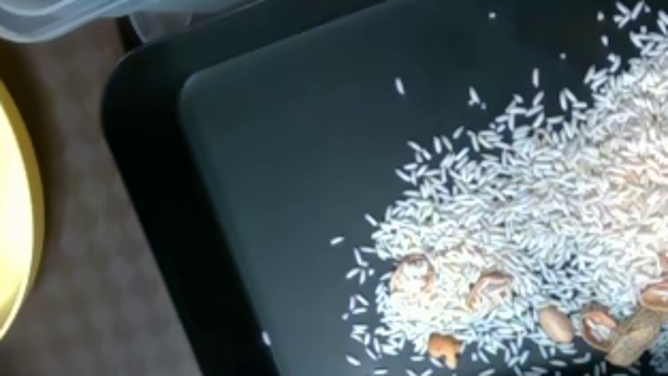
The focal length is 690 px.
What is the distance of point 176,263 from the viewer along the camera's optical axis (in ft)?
0.885

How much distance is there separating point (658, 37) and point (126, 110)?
0.619 feet

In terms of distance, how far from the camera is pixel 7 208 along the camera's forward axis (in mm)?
316

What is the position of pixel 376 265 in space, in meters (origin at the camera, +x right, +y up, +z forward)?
(0.018, -0.032, 0.278)

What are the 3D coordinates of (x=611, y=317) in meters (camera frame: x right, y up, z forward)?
(0.106, -0.049, 0.254)

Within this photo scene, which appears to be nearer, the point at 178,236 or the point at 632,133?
the point at 632,133

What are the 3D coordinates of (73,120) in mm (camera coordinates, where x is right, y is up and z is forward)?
(-108, 27, 301)

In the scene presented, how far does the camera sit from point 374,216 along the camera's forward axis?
0.899 feet

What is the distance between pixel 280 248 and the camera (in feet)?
0.945

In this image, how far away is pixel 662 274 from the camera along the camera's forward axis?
0.246 meters

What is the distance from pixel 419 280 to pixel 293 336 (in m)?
0.062

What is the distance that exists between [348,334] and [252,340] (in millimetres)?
42

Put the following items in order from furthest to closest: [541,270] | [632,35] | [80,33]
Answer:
1. [80,33]
2. [541,270]
3. [632,35]

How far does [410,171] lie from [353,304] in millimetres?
61

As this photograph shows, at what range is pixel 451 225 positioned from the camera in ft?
0.873

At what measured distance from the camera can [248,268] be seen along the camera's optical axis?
0.963 ft

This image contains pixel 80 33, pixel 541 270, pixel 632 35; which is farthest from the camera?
pixel 80 33

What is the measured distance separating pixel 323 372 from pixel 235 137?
0.105 m

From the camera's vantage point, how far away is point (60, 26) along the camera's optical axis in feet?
0.607

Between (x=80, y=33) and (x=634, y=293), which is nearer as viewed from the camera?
(x=634, y=293)

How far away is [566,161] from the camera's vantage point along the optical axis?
250 mm

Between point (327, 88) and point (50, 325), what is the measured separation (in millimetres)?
173
